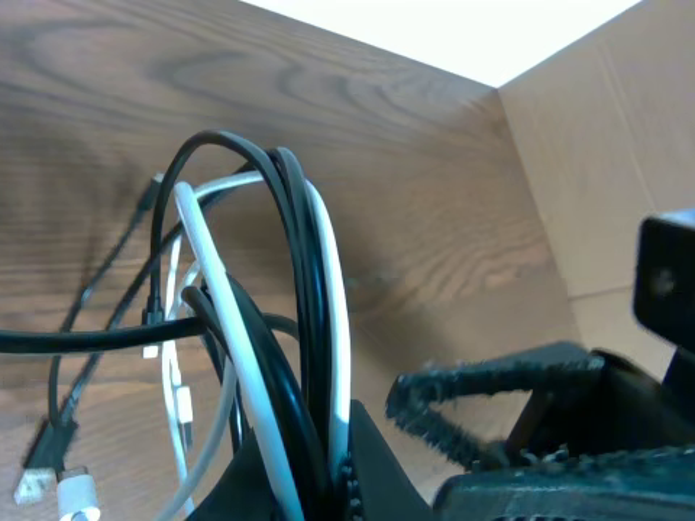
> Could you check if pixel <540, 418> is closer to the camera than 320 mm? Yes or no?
Yes
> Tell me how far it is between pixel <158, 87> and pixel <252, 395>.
It comes to 377 mm.
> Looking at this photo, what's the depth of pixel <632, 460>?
It's roughly 137 mm from the lens.
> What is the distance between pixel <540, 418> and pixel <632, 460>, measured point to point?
Around 41 mm.
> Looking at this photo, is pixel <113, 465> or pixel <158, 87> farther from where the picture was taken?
Pixel <158, 87> is the more distant one.
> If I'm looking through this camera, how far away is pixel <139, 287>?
It's 319 mm away.
